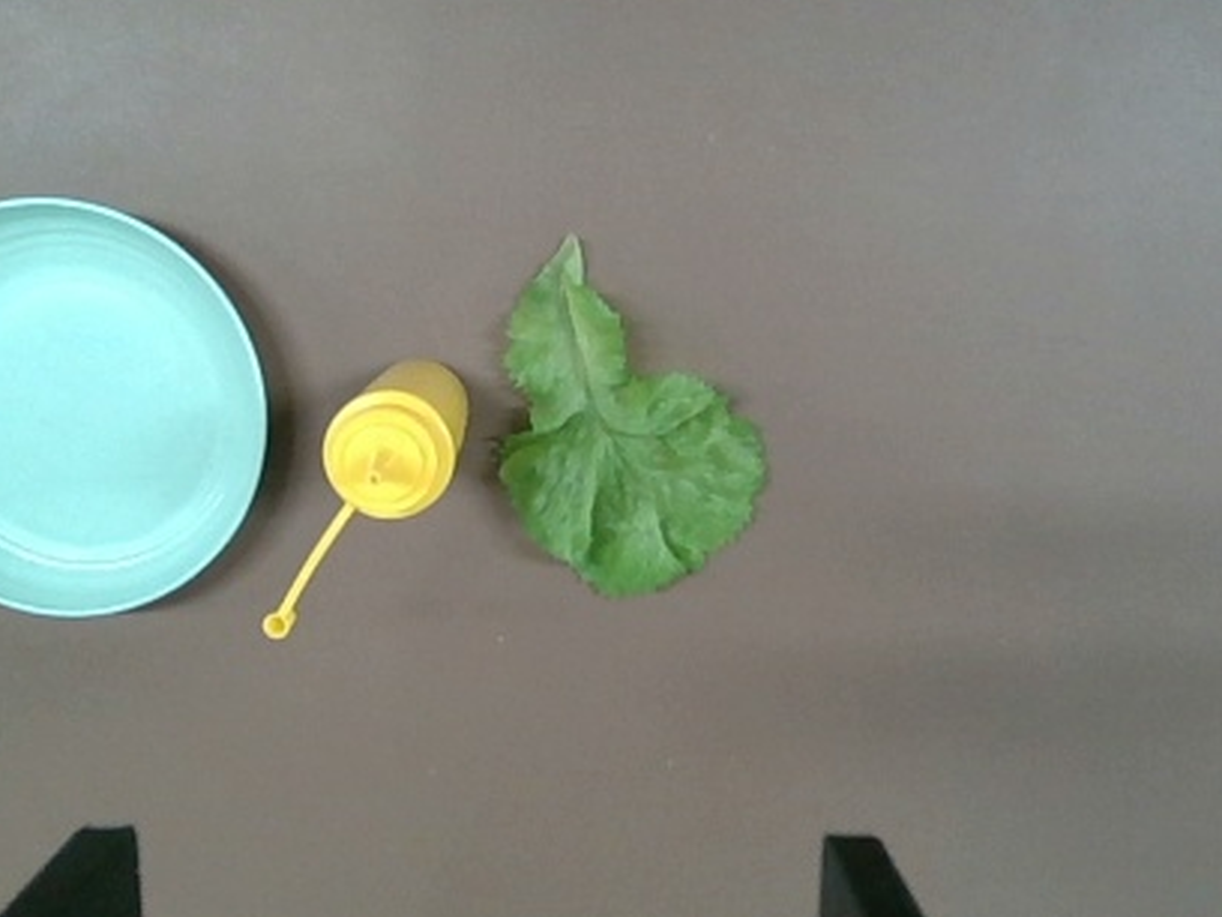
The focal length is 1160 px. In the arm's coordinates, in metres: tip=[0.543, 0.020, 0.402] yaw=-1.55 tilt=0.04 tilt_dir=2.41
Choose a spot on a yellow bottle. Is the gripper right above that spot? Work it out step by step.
Yellow bottle: at (390, 448)
Going straight down, the gripper lands at: (558, 448)
Offset right in the picture ≈ -0.055 m
Offset up in the picture ≈ 0.022 m
Picture right, in the arm's axes = (cos(yaw), sin(yaw)) = (cos(-1.55), sin(-1.55)) = (0.021, -1.000)
Picture up, in the arm's axes = (-sin(yaw), cos(yaw)) = (1.000, 0.021)
Move = offset right × picture right + offset up × picture up = -0.055 × (0.021, -1.000) + 0.022 × (1.000, 0.021) = (0.021, 0.055) m
New position = tip + move = (0.543, 0.020) + (0.021, 0.055) = (0.564, 0.075) m
Distance to move = √(0.021² + 0.055²) = 0.059 m
Lined up (within 0.02 m)? 0.059 ≥ 0.02, so no
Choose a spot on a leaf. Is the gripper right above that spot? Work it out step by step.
Leaf: at (630, 471)
Going straight down, the gripper lands at: (558, 448)
Offset right in the picture ≈ 0.035 m
Offset up in the picture ≈ -0.012 m
Picture right, in the arm's axes = (cos(yaw), sin(yaw)) = (cos(-1.55), sin(-1.55)) = (0.021, -1.000)
Picture up, in the arm's axes = (-sin(yaw), cos(yaw)) = (1.000, 0.021)
Move = offset right × picture right + offset up × picture up = 0.035 × (0.021, -1.000) + (-0.012) × (1.000, 0.021) = (-0.011, -0.035) m
New position = tip + move = (0.543, 0.020) + (-0.011, -0.035) = (0.532, -0.015) m
Distance to move = √((-0.011)² + (-0.035)²) = 0.037 m
Lined up (within 0.02 m)? 0.037 ≥ 0.02, so no
